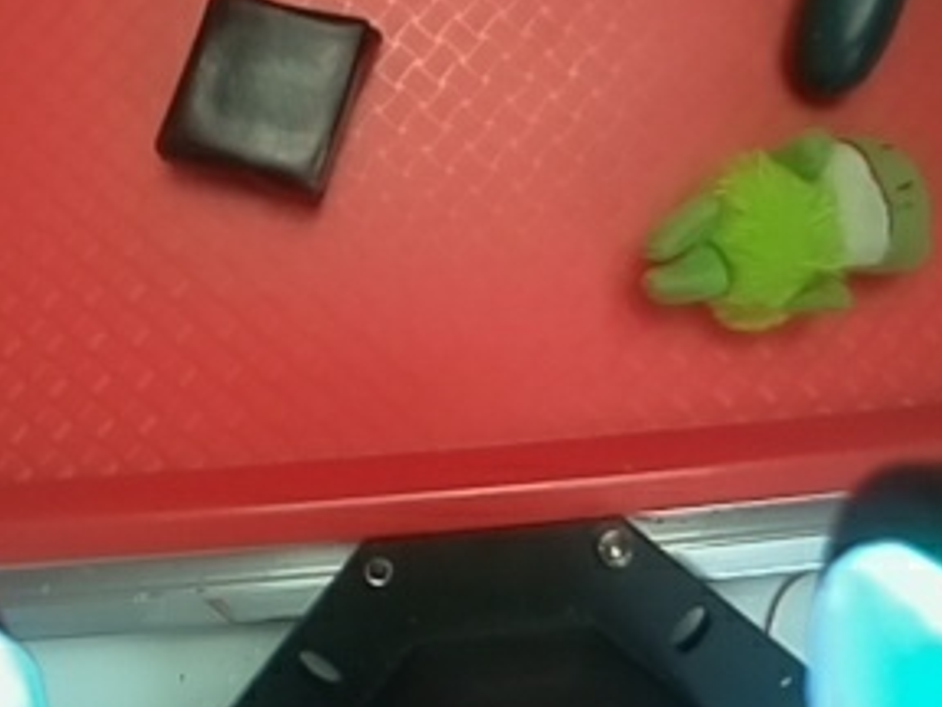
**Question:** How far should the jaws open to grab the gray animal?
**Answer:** I can't see the gray animal here.

